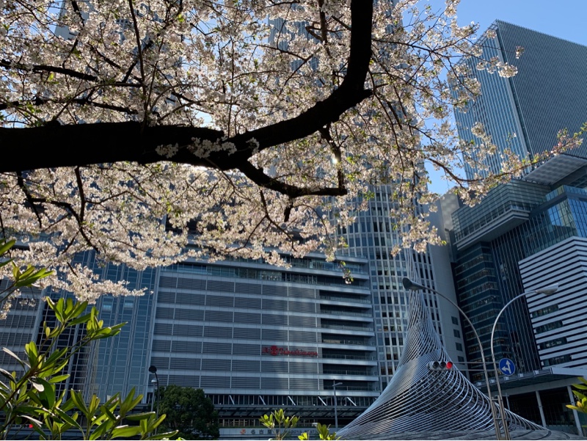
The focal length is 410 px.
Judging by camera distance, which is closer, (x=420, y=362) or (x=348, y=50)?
(x=348, y=50)

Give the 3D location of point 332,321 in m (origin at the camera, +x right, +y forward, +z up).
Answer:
(6.66, 70.06, -17.17)

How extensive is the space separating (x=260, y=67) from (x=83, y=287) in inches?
292

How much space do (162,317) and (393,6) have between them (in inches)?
2224

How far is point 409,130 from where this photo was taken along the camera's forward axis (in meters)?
8.69

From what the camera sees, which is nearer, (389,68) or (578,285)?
(389,68)

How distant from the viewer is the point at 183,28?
7129 millimetres

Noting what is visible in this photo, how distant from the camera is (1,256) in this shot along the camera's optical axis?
2.12 m

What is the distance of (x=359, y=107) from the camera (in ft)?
30.7

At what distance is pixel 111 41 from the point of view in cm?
831

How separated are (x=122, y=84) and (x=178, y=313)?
57.6 m

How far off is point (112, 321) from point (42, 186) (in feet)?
172

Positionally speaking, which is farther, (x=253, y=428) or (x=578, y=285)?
(x=578, y=285)

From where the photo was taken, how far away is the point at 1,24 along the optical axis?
21.4ft

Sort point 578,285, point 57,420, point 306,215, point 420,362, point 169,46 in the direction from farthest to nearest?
1. point 578,285
2. point 420,362
3. point 306,215
4. point 169,46
5. point 57,420

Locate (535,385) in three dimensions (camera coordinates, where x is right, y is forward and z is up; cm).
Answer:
(3972, 6788, -2712)

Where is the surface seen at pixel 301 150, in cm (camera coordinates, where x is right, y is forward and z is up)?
(18, 958, 163)

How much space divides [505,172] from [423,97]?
7.74 ft

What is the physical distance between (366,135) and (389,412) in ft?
98.3

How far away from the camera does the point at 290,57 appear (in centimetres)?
949

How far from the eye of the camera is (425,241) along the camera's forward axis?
1050 cm

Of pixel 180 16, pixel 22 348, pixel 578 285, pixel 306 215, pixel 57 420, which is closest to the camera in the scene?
pixel 57 420

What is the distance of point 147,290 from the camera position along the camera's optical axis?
60.0m
